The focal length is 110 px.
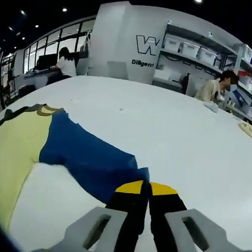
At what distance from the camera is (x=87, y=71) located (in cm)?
185.3

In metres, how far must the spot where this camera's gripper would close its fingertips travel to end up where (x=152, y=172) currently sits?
0.07

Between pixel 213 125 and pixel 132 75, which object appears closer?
pixel 213 125

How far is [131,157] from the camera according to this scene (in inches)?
8.13

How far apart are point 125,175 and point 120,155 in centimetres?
7.9

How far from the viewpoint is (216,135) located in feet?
1.05

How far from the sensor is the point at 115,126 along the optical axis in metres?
0.29

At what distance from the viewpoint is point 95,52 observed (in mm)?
1977

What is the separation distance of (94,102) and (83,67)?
76.58 inches

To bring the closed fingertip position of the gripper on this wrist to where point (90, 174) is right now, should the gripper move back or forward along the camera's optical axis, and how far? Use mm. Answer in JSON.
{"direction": "forward", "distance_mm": 36}

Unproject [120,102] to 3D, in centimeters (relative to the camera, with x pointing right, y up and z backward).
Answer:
(-2.3, 9.3, -43.7)

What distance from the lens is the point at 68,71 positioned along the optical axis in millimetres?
1608

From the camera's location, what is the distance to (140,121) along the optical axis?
1.085ft

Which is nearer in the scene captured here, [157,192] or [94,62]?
[157,192]

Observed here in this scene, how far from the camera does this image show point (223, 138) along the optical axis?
309 millimetres

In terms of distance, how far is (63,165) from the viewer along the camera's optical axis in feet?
0.57

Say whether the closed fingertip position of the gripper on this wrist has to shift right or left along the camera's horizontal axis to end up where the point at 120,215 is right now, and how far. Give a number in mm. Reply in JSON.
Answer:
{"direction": "left", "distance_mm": 37}

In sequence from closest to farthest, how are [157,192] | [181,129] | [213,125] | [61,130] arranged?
[157,192], [61,130], [181,129], [213,125]

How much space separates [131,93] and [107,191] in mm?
504

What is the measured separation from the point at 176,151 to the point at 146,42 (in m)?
2.52

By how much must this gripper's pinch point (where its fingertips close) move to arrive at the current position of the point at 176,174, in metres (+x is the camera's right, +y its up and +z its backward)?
(0.063, -0.030, -0.059)

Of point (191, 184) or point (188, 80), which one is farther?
point (188, 80)

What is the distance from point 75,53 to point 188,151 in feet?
9.39

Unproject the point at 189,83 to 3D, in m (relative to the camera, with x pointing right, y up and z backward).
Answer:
(0.859, 0.620, -1.285)

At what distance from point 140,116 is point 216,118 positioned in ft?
1.57

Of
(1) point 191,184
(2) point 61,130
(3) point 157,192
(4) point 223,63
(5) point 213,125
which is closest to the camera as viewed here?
(3) point 157,192

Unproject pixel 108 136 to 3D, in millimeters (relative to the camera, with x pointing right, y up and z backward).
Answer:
(-41, -25, -256)
